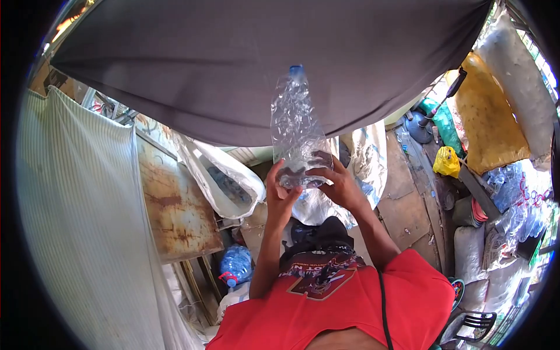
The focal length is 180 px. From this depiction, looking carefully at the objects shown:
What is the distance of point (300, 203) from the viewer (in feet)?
3.985

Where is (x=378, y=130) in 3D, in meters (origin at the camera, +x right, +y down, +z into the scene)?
(0.531, -0.201, 0.992)

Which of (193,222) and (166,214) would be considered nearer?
(166,214)

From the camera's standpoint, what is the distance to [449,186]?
1400 millimetres

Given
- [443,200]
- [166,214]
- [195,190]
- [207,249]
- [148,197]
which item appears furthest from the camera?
[443,200]

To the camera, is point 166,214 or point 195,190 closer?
point 166,214

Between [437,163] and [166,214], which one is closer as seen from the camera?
[166,214]

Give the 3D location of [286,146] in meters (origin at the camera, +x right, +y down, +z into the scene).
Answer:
(-0.012, -0.034, 0.372)

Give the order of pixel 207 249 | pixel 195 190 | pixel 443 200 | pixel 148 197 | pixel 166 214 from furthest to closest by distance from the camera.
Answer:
pixel 443 200, pixel 195 190, pixel 207 249, pixel 166 214, pixel 148 197

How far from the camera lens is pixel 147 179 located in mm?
637

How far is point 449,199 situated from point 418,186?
1.366 ft

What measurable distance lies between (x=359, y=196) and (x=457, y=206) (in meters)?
1.881

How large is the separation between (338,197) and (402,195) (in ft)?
4.641

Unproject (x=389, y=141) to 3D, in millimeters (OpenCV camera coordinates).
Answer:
(990, -217, 1612)

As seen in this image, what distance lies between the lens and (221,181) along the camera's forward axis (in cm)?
125.7

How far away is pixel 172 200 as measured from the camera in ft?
2.727

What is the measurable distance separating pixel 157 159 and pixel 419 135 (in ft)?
7.472

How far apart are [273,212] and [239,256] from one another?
3.485 ft

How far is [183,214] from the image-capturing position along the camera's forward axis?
0.881 m

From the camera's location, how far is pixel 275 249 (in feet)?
1.264

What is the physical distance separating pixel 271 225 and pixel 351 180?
202 millimetres

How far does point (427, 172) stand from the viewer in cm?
149.7

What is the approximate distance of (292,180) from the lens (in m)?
0.390
